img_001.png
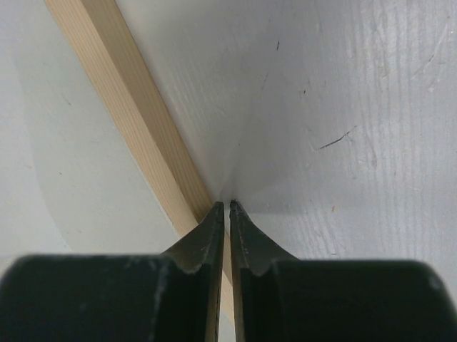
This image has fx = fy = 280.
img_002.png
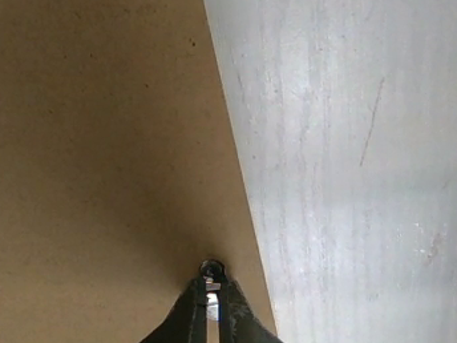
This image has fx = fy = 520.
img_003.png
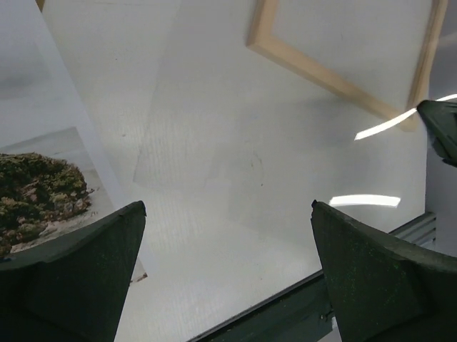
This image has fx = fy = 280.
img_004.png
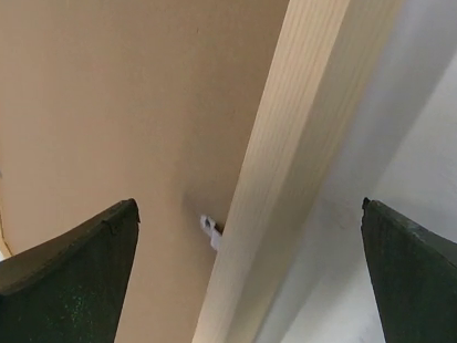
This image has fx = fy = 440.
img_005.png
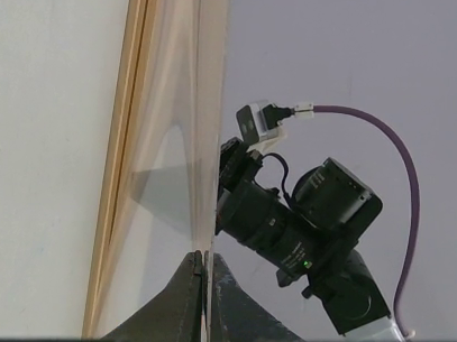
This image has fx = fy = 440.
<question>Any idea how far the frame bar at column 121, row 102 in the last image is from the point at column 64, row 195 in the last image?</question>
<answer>Best guess: 11 centimeters.</answer>
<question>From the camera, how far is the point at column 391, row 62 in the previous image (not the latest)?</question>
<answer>Looks like 14 centimeters.</answer>
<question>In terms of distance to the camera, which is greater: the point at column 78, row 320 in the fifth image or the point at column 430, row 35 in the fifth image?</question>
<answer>The point at column 430, row 35 in the fifth image is the more distant one.</answer>
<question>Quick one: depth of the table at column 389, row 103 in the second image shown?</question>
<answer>13 centimeters or so.</answer>
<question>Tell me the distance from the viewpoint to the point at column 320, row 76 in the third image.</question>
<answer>45 centimeters, roughly.</answer>
